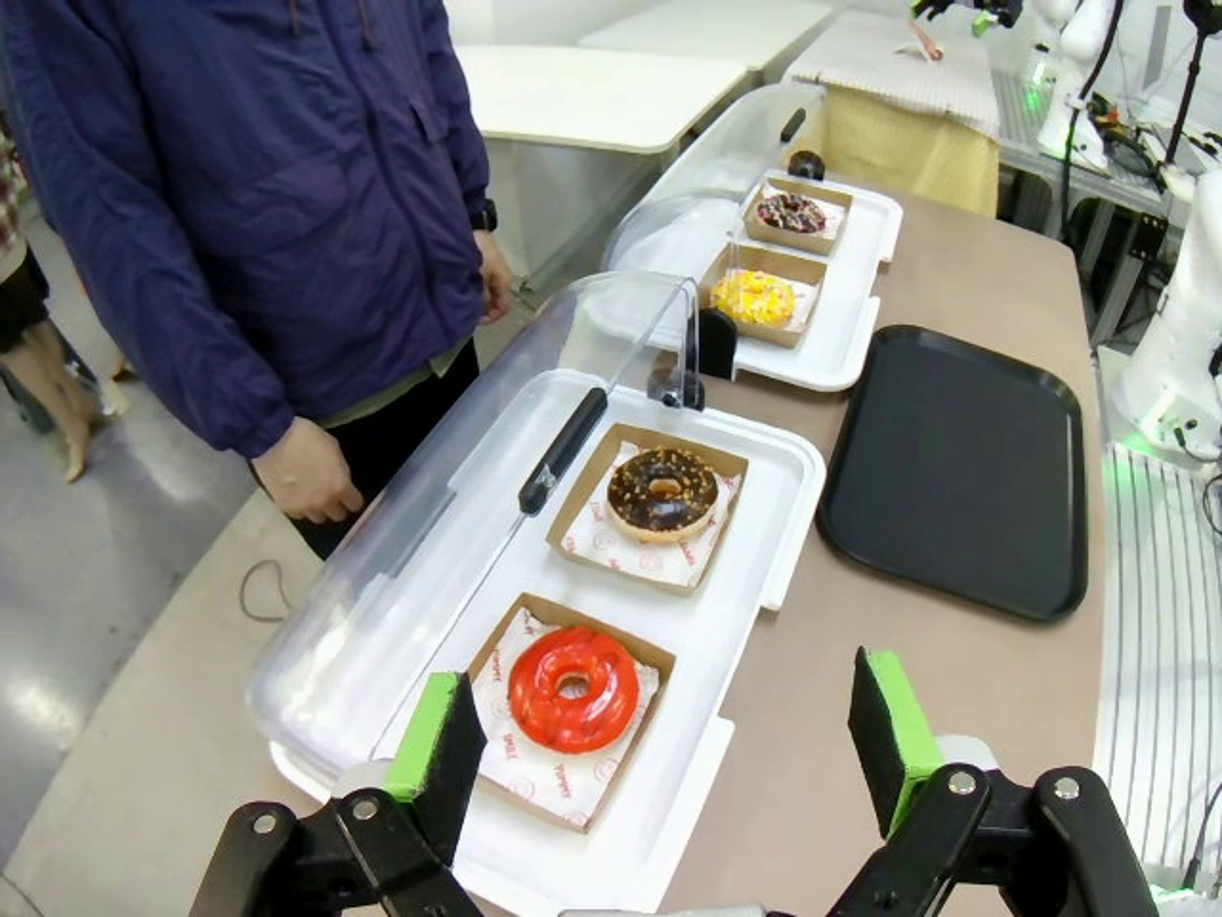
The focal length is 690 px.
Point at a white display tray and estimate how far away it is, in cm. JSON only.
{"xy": [520, 860], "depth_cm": 40.8}
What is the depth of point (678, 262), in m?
0.70
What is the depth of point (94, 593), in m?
1.58
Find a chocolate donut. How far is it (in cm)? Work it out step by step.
Pixel: (663, 491)
Endpoints: (608, 494), (716, 494)
Apparent span = 716 - 608 = 108 px
Real span ≈ 9.1 cm
Depth = focal length · real span / apparent span = 690 · 9.1 / 108 = 58.1 cm
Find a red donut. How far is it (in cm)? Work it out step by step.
Pixel: (583, 725)
Endpoints: (513, 666), (632, 713)
Apparent span = √((632 - 513)² + (713 - 666)²) = 128 px
Real span ≈ 8.9 cm
Depth = focal length · real span / apparent span = 690 · 8.9 / 128 = 48.0 cm
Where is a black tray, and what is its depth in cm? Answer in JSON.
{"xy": [957, 478], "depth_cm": 61.2}
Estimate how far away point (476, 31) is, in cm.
164.4
